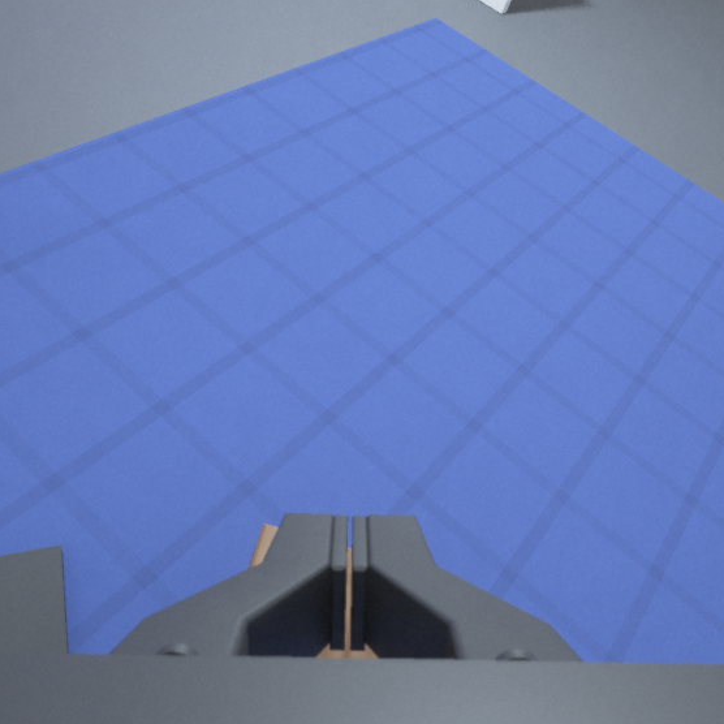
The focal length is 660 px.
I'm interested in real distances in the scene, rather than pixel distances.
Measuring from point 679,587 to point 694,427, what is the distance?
73 mm

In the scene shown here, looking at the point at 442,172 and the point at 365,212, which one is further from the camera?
the point at 442,172

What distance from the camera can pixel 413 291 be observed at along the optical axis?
10.51 inches

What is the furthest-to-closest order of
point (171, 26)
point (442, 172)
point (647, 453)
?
point (171, 26)
point (442, 172)
point (647, 453)

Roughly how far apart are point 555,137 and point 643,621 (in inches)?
10.64

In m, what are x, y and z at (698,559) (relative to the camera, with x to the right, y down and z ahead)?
(0.114, 0.067, 0.223)

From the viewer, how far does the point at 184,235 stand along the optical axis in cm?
25.2

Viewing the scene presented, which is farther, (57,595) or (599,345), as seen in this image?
(599,345)

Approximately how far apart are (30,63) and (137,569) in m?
1.636

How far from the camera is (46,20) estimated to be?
1.589 meters

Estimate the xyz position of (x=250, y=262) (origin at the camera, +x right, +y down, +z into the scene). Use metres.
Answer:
(-0.043, -0.038, 0.253)

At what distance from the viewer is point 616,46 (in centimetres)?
243.4

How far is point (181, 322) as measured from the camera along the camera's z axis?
0.227 meters

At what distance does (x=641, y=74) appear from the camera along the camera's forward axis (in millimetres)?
2333

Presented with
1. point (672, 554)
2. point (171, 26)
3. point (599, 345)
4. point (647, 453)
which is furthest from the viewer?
point (171, 26)

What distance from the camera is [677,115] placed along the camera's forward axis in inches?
86.88

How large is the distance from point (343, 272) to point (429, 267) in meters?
0.039

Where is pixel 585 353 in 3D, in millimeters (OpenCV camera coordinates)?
(92, -4, 271)

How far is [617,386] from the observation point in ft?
0.868

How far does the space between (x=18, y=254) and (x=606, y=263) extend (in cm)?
25.0

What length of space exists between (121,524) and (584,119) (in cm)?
35.1

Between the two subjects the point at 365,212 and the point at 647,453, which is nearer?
the point at 647,453

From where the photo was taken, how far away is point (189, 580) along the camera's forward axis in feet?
0.577
